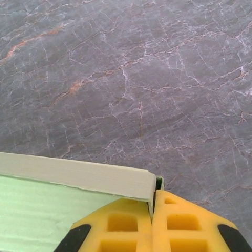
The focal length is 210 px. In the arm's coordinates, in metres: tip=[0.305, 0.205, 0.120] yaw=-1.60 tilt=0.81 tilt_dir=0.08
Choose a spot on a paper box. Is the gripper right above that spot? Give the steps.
Paper box: at (68, 176)
Spot straight below the gripper: (167, 200)
Gap right in the image ≈ -0.038 m
Gap up in the image ≈ 0.011 m
Image right, in the arm's axes = (cos(yaw), sin(yaw)) = (cos(-1.60), sin(-1.60)) = (-0.029, -1.000)
Image up, in the arm's axes = (-sin(yaw), cos(yaw)) = (1.000, -0.029)
Move = gap right × image right + gap up × image up = -0.038 × (-0.029, -1.000) + 0.011 × (1.000, -0.029) = (0.012, 0.038) m
Goal = tip + move = (0.305, 0.205) + (0.012, 0.038) = (0.317, 0.243) m
Distance to move = √(0.012² + 0.038²) = 0.040 m
Lined up (within 0.02 m)? 0.040 ≥ 0.02, so no
